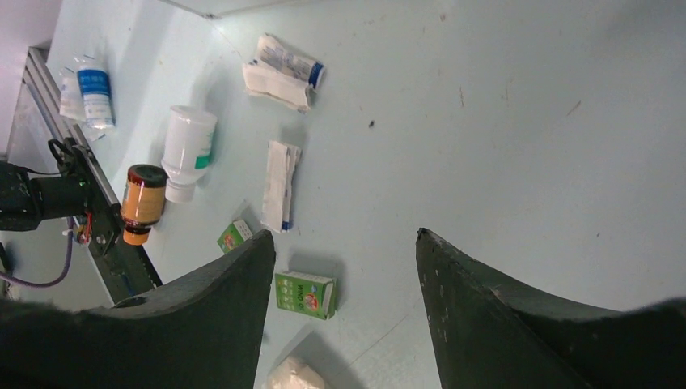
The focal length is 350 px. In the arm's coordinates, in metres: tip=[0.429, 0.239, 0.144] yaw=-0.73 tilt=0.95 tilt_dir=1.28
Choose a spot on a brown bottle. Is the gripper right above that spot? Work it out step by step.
Brown bottle: pixel (146, 182)
Where the gripper would land: (433, 210)
Gap right in the image ≈ -0.330 m
Gap up in the image ≈ 0.018 m
Image right, in the arm's axes = (cos(yaw), sin(yaw)) = (cos(-0.73), sin(-0.73)) = (0.745, -0.667)
Image up, in the arm's axes = (-sin(yaw), cos(yaw)) = (0.667, 0.745)
Move = gap right * image right + gap up * image up = -0.330 * (0.745, -0.667) + 0.018 * (0.667, 0.745) = (-0.234, 0.234) m
New position = tip + move = (0.429, 0.239) + (-0.234, 0.234) = (0.195, 0.473) m
Length of the move = sqrt((-0.234)^2 + 0.234^2) = 0.331 m
Lined up (within 0.02 m)? 0.331 >= 0.02, so no
